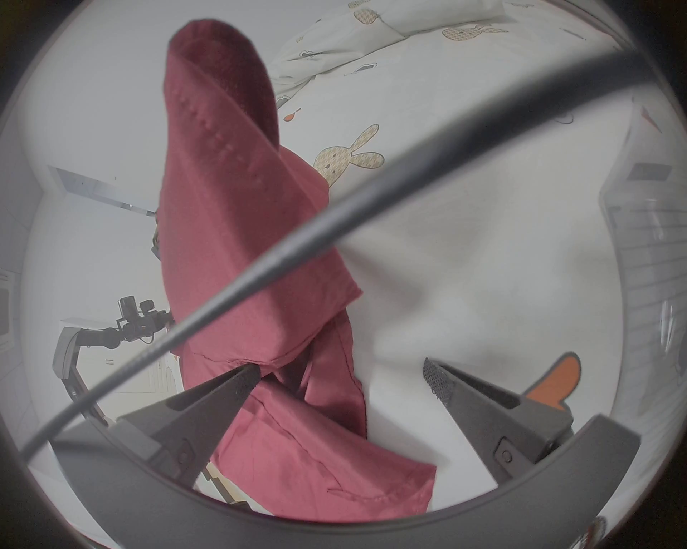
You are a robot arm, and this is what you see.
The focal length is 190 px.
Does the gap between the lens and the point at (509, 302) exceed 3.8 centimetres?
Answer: yes
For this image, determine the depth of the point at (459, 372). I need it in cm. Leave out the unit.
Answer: 6.3
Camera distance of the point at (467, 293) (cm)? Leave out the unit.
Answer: 8.1
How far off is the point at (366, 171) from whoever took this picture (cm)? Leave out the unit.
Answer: 13.5
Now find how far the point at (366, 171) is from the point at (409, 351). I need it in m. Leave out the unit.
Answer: 0.131
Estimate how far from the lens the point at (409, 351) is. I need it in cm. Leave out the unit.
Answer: 9.2
